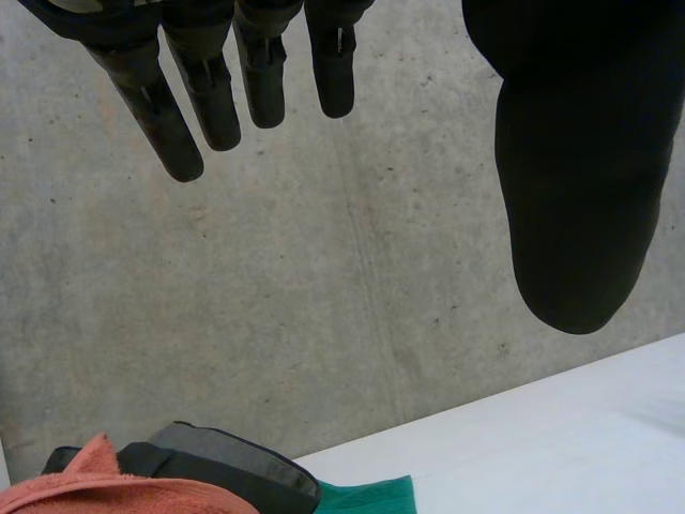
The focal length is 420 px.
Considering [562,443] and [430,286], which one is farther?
[430,286]

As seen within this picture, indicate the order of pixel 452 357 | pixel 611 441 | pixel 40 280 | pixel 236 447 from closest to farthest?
pixel 236 447, pixel 611 441, pixel 40 280, pixel 452 357

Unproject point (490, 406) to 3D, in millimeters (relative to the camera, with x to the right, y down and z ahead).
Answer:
(243, 241, 690)

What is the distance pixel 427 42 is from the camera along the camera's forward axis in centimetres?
75.0

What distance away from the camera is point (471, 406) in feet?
2.330

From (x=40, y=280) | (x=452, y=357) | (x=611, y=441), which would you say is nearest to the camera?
(x=611, y=441)

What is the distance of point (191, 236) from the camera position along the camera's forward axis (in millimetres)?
649

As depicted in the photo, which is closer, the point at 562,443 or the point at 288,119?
the point at 562,443

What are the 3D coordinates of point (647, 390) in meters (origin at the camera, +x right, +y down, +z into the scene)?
(0.448, 0.191, 0.615)

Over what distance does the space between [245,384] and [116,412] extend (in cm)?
19.0

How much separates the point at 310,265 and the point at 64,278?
0.363 metres

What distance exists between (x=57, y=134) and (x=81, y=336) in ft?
0.989

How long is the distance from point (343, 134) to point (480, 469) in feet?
1.754

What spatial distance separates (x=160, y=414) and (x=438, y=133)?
2.128ft

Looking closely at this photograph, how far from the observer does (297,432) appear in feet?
2.193

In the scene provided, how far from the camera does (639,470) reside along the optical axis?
432 mm

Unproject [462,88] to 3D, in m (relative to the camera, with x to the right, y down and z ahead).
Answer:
(0.217, -0.313, 0.759)

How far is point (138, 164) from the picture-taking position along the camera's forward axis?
63.8 cm

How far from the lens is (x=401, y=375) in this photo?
710mm

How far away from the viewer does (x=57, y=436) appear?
1.963 ft

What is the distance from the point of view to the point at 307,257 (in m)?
0.686

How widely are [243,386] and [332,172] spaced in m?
0.371

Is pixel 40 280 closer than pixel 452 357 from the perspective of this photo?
Yes
